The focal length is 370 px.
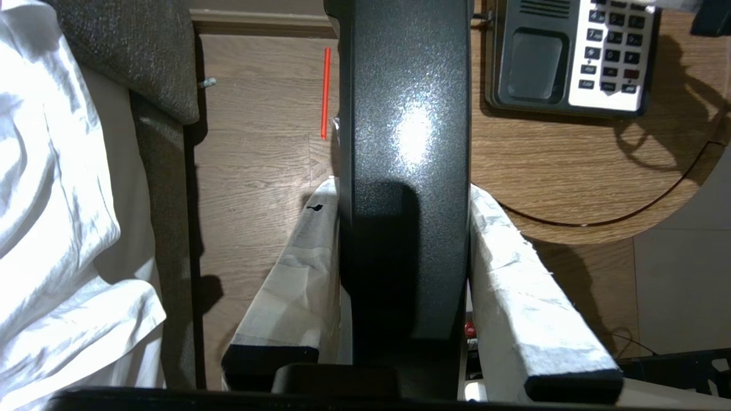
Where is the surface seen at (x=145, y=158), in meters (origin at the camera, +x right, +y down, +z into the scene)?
(-0.327, -0.080, 0.552)

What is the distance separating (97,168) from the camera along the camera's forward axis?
0.340 m

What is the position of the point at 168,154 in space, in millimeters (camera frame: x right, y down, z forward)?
(-345, -102, 651)

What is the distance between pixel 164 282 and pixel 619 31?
679mm

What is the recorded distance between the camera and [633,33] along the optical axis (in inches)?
13.47

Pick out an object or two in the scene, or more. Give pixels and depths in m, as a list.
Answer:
- handset (408,115): 0.088 m

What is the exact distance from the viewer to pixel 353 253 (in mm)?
89

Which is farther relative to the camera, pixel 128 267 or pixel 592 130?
pixel 128 267

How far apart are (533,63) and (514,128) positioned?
0.062 m

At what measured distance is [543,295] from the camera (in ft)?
0.220

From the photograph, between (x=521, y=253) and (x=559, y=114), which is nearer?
(x=521, y=253)

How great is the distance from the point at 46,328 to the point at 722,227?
5.128 feet

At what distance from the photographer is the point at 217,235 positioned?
2.852ft

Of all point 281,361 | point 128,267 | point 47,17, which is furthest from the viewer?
point 128,267

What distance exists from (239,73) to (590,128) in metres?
0.790

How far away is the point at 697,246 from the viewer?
1.112 m

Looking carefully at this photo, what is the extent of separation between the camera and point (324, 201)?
0.324 ft

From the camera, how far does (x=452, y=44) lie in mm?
87
